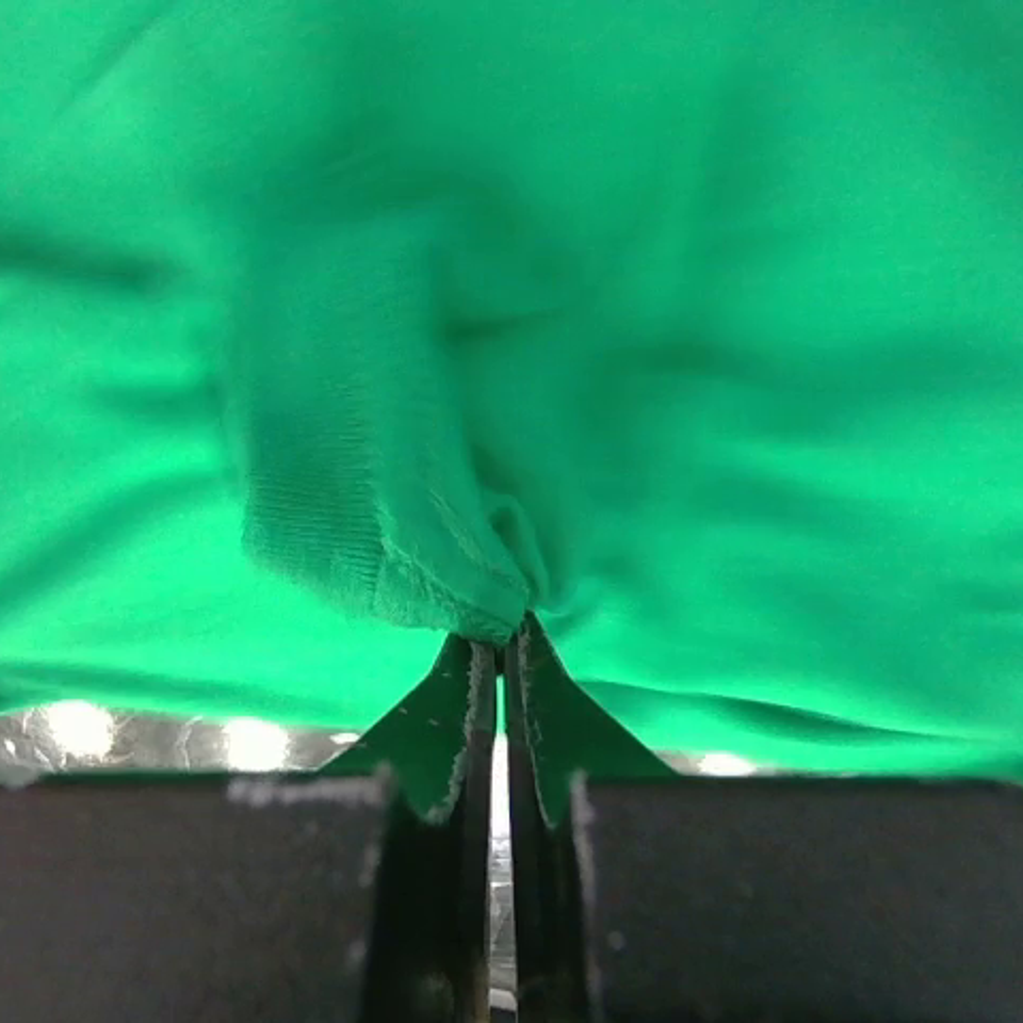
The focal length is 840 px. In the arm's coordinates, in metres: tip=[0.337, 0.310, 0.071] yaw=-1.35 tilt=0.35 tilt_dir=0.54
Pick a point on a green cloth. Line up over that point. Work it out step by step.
Green cloth: pixel (697, 331)
Spot straight below the gripper: (515, 552)
Gap right in the picture ≈ 0.034 m
Gap up in the picture ≈ 0.042 m
Picture right, in the arm's axes = (cos(yaw), sin(yaw)) = (cos(-1.35), sin(-1.35)) = (0.219, -0.976)
Picture up, in the arm's axes = (-sin(yaw), cos(yaw)) = (0.976, 0.219)
Move = gap right × picture right + gap up × picture up = 0.034 × (0.219, -0.976) + 0.042 × (0.976, 0.219) = (0.048, -0.024) m
Target = tip + move = (0.337, 0.310) + (0.048, -0.024) = (0.385, 0.286) m
Distance to move = √(0.048² + (-0.024)²) = 0.054 m
Already lined up (within 0.02 m)? 0.054 ≥ 0.02, so no
